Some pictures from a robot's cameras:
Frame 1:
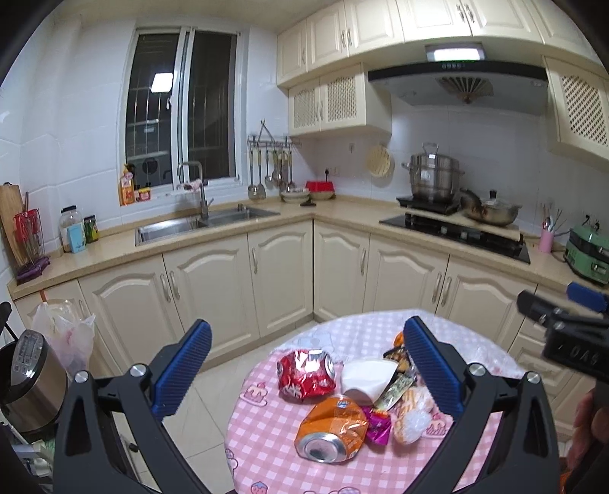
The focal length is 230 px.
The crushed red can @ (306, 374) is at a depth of 35.4 cm.
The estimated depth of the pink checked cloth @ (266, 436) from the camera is 26.4 cm.
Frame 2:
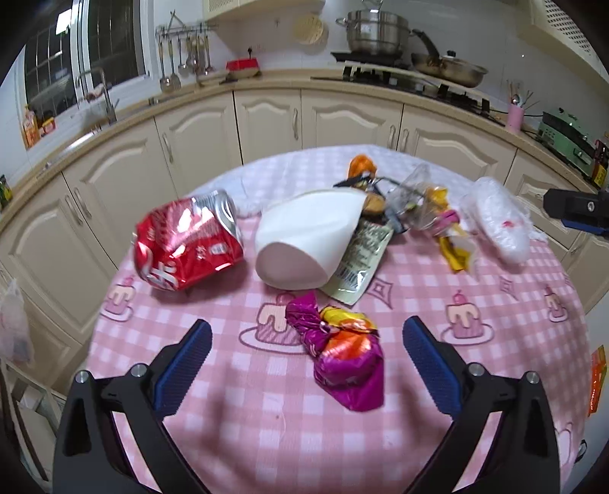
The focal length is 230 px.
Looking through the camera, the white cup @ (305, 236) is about 14.8 cm away.
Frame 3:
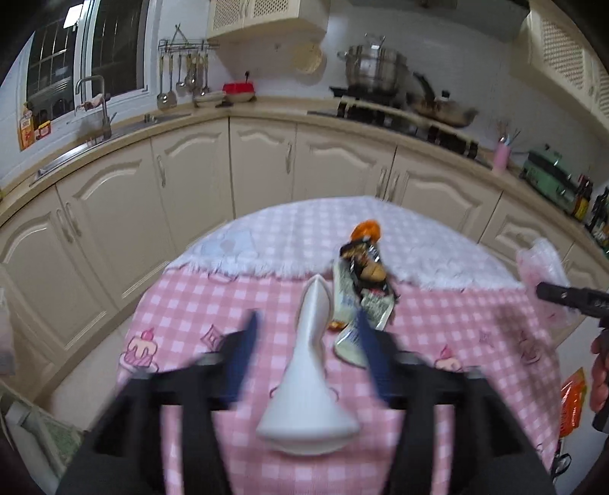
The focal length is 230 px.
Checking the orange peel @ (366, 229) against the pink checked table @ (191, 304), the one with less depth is the pink checked table.
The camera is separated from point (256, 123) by 92.6 cm.
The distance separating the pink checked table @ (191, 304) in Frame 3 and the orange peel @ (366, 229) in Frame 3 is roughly 23.0 cm.
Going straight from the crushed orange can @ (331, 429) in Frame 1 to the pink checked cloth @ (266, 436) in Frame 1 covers 9.8 cm.
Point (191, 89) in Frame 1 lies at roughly 120.5 cm from the camera.
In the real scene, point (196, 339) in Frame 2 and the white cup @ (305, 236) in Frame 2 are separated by 8.9 cm, point to point.
